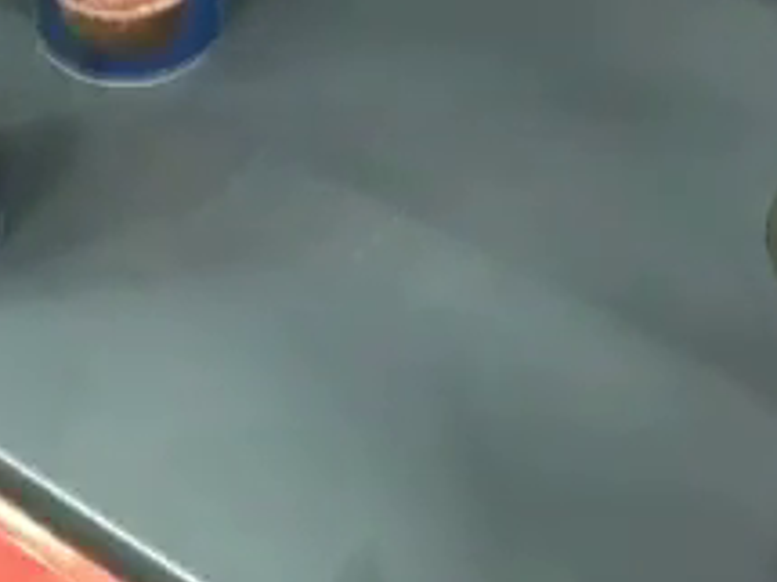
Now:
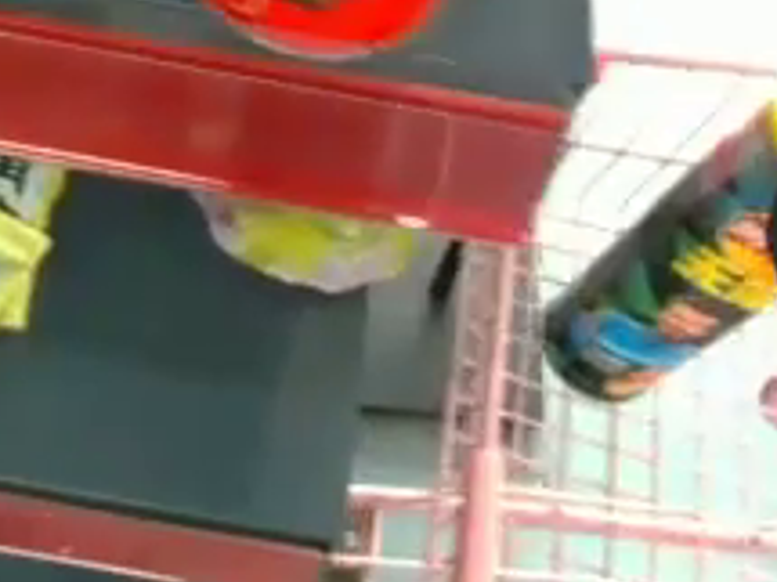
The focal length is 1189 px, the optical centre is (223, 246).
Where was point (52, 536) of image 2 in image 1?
out of view
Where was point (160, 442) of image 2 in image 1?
out of view
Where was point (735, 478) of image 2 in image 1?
out of view
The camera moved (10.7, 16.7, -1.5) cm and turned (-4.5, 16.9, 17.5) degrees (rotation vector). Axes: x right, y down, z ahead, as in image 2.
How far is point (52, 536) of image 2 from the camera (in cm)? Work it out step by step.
In image 1: out of view, so can't triangulate
Depth by eye ≈ 67.1 cm
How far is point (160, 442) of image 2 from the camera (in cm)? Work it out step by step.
In image 1: out of view, so can't triangulate
Depth by eye ≈ 67.8 cm
